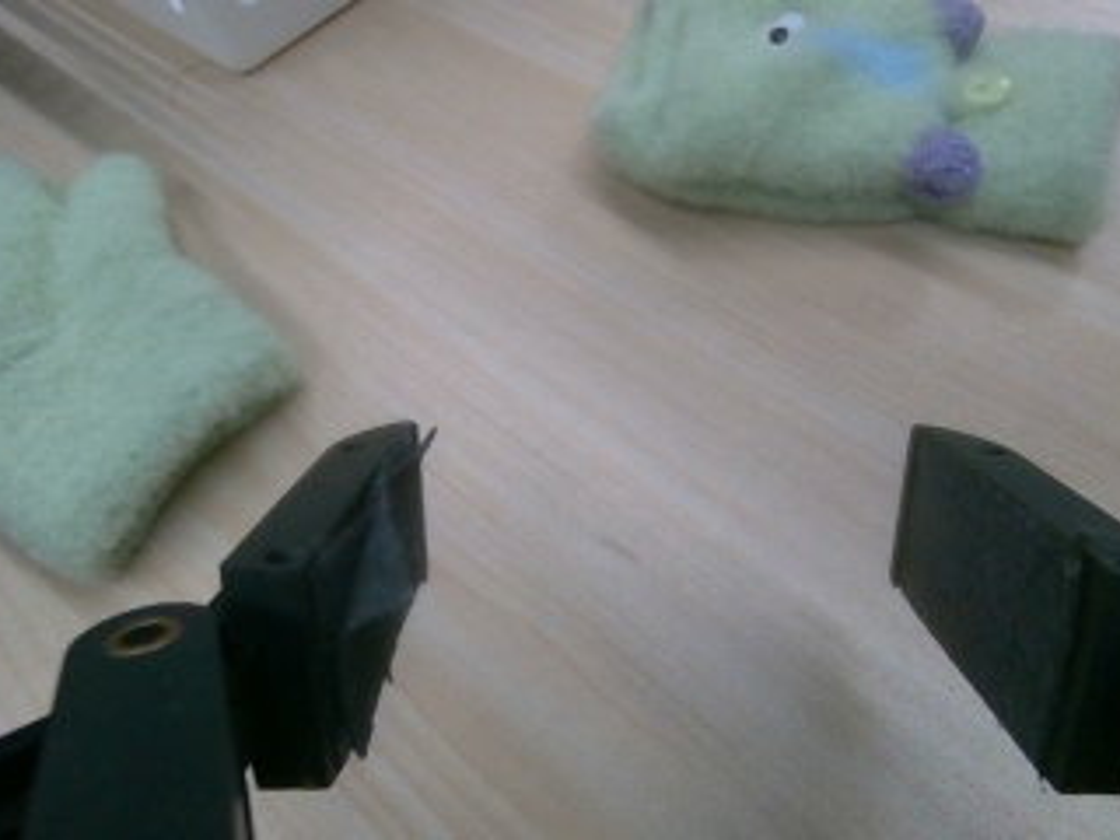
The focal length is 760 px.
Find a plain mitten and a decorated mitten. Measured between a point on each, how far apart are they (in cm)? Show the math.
Plain mitten: at (40, 351), depth ≈ 15.1 cm
Decorated mitten: at (873, 120), depth ≈ 15.4 cm
Gap in the image plane ≈ 17.4 cm
Depth gap = 15.4 − 15.1 = 0.3 cm
Straight-line distance = √(gap in the image plane² + depth gap²) = √(17.4² + 0.3²) = 17.4 cm
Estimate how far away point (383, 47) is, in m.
0.21
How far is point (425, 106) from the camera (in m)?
0.20
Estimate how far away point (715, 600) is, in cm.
12.9
